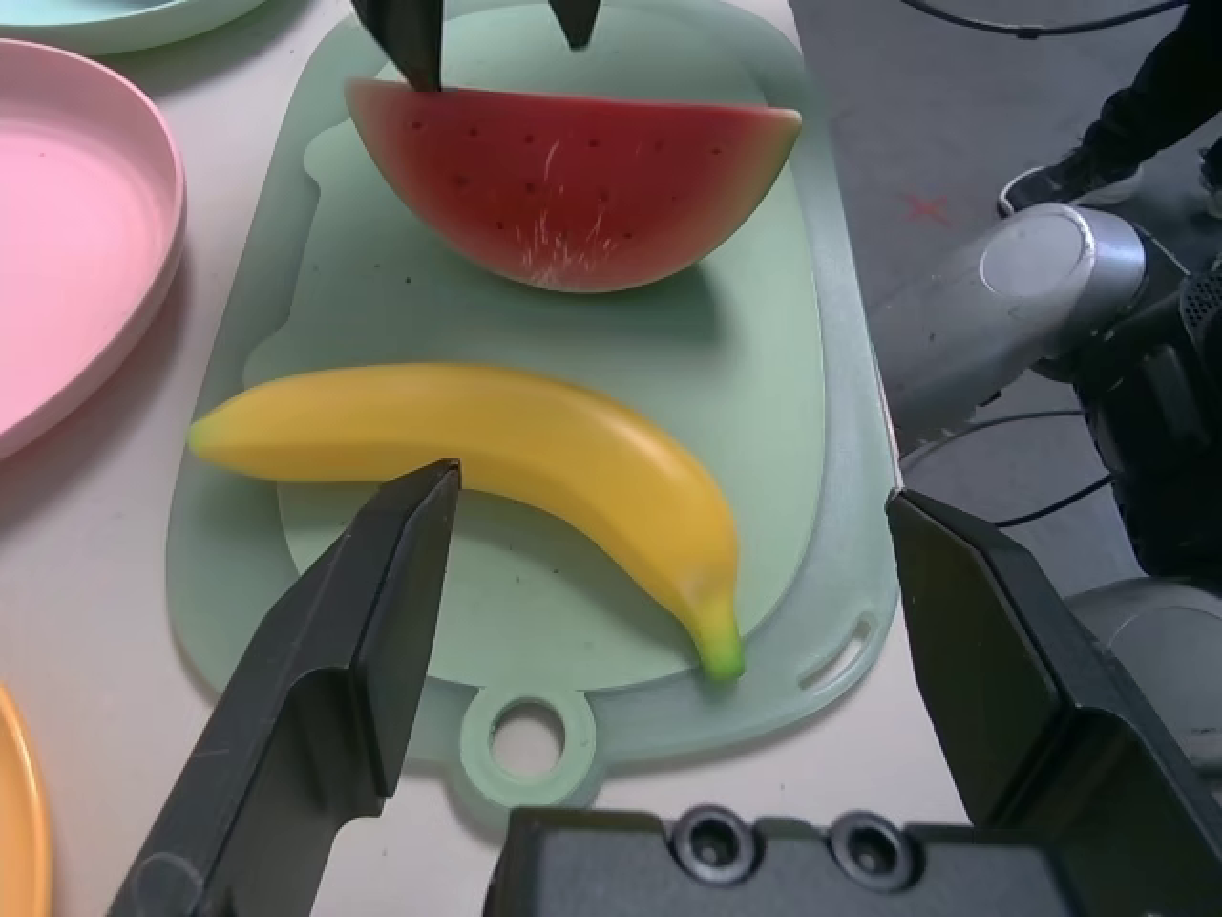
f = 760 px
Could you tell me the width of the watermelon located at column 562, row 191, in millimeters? 62mm
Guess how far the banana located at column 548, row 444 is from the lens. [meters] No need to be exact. 0.21m
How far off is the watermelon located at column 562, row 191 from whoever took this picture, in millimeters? 241mm
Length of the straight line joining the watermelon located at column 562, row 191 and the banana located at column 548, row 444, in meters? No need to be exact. 0.09m
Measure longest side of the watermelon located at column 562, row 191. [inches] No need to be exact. 5in
